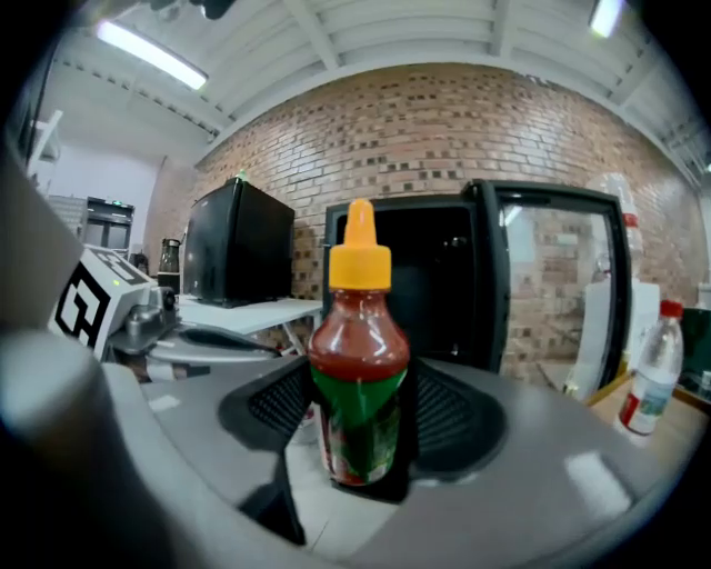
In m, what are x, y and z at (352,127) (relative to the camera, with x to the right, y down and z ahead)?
(-0.024, -0.906, 0.802)

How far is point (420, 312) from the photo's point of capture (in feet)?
2.052

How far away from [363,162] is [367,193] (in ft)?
0.631

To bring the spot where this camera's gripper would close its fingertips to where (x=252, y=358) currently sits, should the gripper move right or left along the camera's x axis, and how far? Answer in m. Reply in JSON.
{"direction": "left", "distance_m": 0.073}

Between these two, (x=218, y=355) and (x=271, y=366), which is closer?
(x=271, y=366)

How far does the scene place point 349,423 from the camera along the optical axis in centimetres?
6.9

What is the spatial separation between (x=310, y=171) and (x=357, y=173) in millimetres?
308

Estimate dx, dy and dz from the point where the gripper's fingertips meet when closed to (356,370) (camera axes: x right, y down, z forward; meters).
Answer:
(0.007, -0.015, -0.043)

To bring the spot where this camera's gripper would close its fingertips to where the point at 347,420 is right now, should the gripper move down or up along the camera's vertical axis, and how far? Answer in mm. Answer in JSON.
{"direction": "down", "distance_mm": 19}

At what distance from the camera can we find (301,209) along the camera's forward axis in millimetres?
896

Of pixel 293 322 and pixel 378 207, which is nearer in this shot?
pixel 378 207

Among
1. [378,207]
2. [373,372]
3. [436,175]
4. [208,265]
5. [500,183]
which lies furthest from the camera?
[436,175]

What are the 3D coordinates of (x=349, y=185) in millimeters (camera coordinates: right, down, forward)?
(-38, -484, 804)

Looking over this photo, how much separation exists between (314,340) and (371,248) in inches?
2.03

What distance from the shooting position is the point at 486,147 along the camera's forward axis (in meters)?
0.577

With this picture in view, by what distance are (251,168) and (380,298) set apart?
63.03 inches

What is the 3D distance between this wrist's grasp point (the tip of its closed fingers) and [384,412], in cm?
4.4

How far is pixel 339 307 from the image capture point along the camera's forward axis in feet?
0.257

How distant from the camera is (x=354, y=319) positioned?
0.241 feet

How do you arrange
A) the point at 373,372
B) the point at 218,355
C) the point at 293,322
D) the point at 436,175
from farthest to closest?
the point at 293,322 → the point at 436,175 → the point at 218,355 → the point at 373,372

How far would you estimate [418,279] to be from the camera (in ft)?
2.073

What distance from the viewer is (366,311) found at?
0.076 metres

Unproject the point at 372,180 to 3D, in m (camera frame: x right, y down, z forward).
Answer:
(0.080, -0.487, 0.764)

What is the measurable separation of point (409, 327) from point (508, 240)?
1.576ft

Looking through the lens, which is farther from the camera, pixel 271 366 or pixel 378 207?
pixel 378 207

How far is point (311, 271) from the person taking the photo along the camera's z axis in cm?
86.6

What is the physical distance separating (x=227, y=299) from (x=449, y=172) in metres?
1.068
